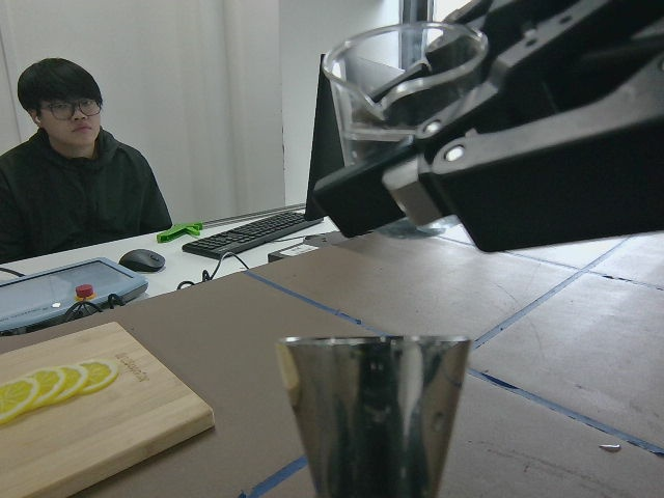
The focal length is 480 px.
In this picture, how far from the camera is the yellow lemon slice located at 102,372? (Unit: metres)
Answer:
0.47 metres
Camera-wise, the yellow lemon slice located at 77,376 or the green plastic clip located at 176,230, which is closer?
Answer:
The yellow lemon slice
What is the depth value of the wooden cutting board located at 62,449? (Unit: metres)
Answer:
0.37 metres
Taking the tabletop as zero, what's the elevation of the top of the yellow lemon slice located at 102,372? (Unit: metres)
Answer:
0.02 metres
